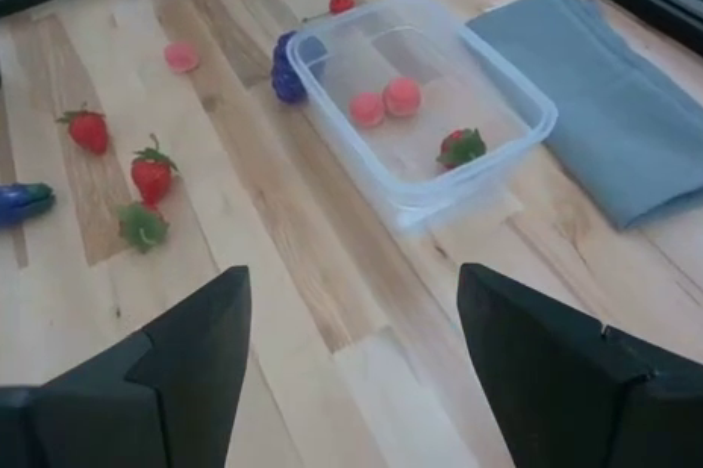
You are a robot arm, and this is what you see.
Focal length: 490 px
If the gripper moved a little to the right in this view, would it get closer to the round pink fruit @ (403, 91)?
Yes.
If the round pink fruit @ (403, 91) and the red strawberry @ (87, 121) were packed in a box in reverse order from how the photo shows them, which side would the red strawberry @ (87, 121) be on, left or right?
Right.
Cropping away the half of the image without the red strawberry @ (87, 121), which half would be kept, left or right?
Left.
